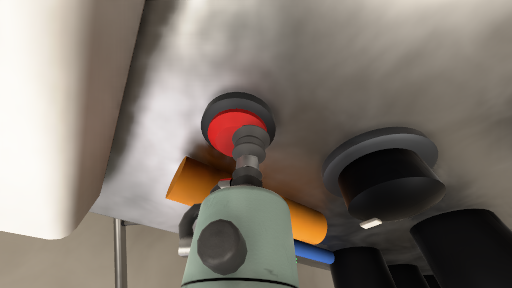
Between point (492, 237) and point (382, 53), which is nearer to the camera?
point (382, 53)

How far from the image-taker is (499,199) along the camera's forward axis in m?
0.200

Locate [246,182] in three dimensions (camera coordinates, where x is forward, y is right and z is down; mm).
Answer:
(89, -5, 18)

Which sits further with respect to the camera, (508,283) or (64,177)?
(508,283)

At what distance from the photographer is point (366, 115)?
0.421ft

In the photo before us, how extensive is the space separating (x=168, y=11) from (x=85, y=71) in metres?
0.049

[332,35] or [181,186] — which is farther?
[181,186]

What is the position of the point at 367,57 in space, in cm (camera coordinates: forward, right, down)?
(10.2, 6.2, -4.8)

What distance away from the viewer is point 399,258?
342 mm

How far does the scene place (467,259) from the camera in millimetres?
191

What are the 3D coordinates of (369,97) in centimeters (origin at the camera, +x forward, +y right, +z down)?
(11.9, 7.3, -3.0)

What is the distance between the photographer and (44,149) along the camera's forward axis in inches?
3.08

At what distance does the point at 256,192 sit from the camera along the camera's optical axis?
0.228 feet

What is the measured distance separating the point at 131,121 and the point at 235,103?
82mm

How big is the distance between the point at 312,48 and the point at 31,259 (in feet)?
7.818

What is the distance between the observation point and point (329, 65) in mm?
106

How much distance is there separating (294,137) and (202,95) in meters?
0.073

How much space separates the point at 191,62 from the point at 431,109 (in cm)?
15.7

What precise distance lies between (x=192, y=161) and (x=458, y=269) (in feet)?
0.955

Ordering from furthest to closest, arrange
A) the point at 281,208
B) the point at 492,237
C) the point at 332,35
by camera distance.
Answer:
the point at 492,237, the point at 332,35, the point at 281,208

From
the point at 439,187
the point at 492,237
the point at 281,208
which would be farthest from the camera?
the point at 492,237

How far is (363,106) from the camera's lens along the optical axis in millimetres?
124

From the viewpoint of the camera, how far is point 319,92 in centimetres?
11.7
